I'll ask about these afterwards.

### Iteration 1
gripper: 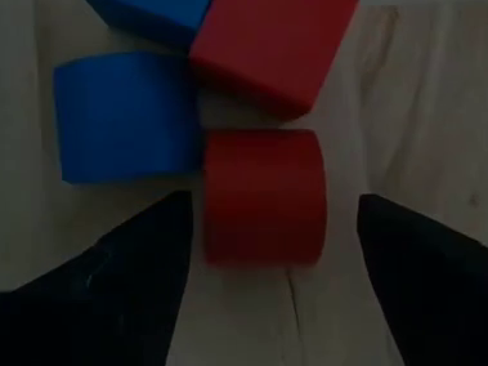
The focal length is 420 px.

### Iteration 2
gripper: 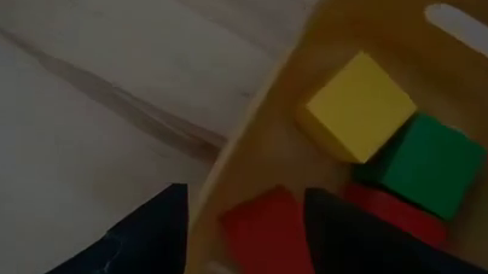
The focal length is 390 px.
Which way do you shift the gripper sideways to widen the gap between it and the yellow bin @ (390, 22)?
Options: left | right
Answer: left
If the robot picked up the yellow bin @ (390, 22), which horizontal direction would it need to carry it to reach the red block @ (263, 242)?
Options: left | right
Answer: left
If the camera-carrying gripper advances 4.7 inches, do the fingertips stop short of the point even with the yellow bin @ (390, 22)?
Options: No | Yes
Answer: No
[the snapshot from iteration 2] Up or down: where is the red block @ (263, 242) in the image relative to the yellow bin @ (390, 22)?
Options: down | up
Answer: down
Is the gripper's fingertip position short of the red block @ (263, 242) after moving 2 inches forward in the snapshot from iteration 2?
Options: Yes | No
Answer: No
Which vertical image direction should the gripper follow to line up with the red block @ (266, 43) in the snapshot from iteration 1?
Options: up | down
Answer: up
